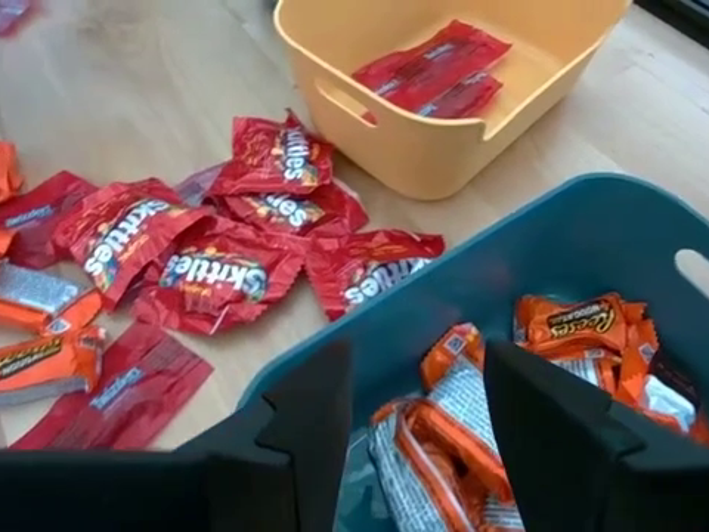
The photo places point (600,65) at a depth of 363 mm.
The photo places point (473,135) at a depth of 230 mm.
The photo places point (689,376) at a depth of 219 mm.
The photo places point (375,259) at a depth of 260 mm.
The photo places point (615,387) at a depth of 207 mm.
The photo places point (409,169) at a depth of 266 mm.
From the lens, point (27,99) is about 356 mm away.
